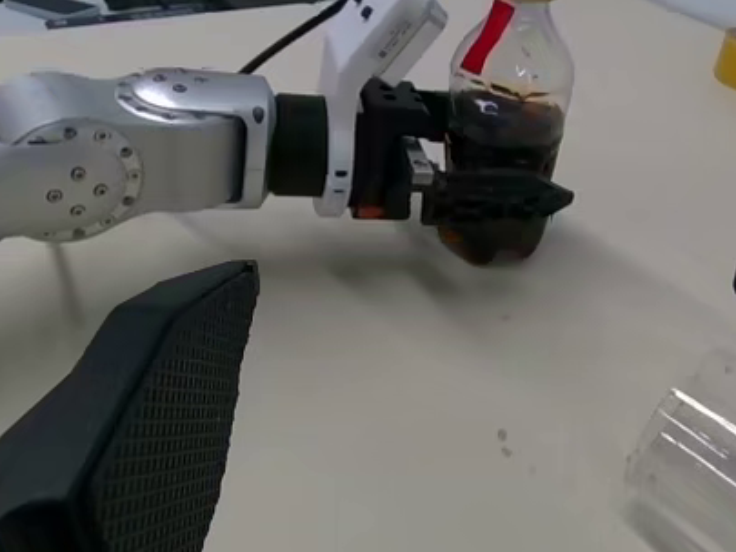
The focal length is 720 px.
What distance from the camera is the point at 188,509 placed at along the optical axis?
7.8cm

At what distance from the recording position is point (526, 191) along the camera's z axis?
334mm

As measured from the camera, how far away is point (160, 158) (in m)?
0.295

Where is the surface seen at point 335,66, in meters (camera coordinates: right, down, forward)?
(-0.014, -0.091, 0.307)

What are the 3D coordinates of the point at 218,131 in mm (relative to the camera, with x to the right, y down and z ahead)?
(-61, -60, 300)

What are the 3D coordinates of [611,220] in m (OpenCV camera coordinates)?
(0.146, -0.033, 0.419)

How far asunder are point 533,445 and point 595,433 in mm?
28

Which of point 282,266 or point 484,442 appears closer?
point 484,442

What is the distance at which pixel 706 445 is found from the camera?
28.9 centimetres

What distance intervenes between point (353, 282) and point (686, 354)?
16.4cm

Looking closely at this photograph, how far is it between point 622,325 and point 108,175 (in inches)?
9.56

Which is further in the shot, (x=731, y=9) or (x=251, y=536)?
(x=731, y=9)

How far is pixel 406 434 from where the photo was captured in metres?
0.292

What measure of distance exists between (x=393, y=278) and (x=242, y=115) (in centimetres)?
11.7

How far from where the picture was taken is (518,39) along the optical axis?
0.314m

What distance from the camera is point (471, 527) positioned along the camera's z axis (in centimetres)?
26.0

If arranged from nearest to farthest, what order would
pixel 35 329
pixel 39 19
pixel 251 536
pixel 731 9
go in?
1. pixel 251 536
2. pixel 35 329
3. pixel 731 9
4. pixel 39 19

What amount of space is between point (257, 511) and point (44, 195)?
14.1cm

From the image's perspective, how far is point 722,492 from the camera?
10.65 inches

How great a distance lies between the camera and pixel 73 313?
13.35 inches

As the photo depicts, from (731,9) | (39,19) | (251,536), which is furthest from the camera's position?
(39,19)

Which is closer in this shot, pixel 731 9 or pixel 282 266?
pixel 282 266

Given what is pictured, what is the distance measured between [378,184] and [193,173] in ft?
0.267
